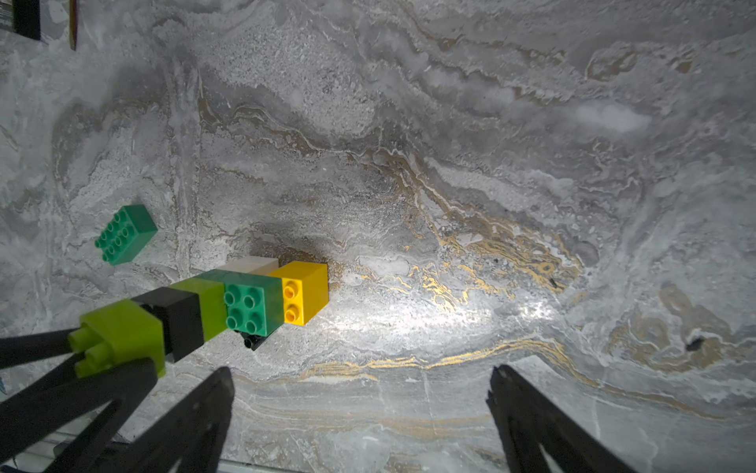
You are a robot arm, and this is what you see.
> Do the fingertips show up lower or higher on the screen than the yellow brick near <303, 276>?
Lower
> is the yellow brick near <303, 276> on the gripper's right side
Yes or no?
No
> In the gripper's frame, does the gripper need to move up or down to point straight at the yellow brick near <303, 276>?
Down
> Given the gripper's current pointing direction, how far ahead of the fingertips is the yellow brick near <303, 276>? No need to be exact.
About 4 in
